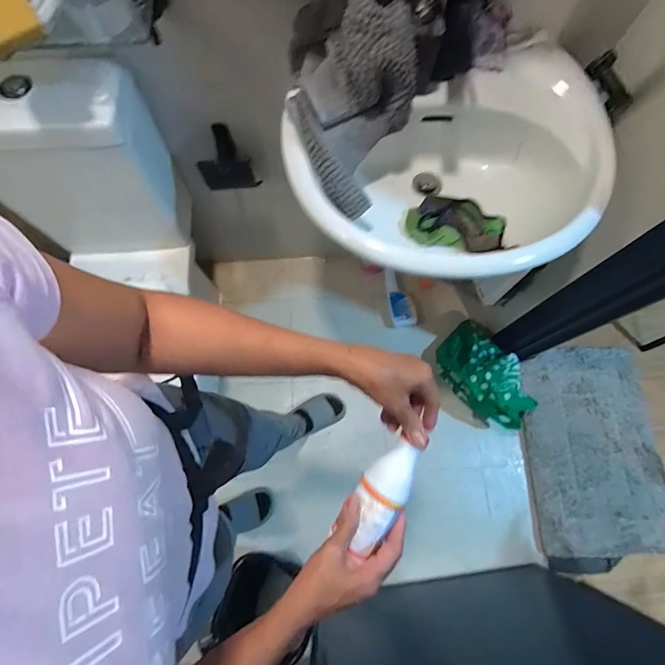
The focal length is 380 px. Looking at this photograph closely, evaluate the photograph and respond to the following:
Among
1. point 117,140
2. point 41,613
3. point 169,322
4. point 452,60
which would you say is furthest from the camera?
point 117,140

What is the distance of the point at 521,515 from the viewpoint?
1127 mm

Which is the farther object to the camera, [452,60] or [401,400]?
[452,60]

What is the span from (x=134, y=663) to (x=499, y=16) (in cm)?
85.9

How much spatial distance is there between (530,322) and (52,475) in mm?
1057

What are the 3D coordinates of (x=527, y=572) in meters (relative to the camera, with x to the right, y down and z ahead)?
(0.544, 0.672, 1.057)

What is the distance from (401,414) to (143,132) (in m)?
0.815

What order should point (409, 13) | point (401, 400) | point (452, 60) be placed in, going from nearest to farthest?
point (401, 400), point (409, 13), point (452, 60)

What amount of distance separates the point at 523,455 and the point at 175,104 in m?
1.305

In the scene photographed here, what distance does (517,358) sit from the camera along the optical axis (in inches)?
46.62

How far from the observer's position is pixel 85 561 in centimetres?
17.1

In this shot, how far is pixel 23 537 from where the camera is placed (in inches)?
5.93

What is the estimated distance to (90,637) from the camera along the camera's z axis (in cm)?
16.5

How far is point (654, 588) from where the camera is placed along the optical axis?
1068 mm

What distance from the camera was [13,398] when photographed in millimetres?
160

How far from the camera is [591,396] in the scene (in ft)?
3.958

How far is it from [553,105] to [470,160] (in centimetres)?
14.9

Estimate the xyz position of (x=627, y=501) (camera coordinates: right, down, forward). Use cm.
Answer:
(86.9, 49.7, 111.4)

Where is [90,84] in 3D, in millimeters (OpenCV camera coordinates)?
(-407, -418, 636)

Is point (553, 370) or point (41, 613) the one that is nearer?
point (41, 613)

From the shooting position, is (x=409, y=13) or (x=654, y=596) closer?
(x=409, y=13)

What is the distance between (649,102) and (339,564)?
845 millimetres

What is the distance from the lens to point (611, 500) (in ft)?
3.665
